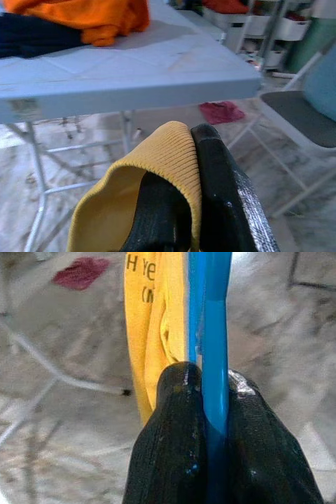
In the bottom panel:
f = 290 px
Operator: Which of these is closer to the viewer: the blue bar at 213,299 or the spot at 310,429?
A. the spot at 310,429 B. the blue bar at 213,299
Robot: B.
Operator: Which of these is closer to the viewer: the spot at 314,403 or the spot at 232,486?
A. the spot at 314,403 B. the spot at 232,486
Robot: B.
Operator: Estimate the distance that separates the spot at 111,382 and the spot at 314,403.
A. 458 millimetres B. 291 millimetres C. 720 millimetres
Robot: C.
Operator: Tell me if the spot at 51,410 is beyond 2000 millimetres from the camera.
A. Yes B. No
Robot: B.
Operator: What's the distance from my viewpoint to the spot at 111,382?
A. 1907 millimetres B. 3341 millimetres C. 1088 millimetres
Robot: C.
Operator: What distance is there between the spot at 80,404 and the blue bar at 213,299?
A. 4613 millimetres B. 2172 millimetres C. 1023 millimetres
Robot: C.
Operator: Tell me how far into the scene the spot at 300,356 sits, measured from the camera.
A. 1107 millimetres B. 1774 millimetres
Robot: A.
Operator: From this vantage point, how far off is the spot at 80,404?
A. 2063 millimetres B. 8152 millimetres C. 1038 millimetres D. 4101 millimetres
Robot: C.
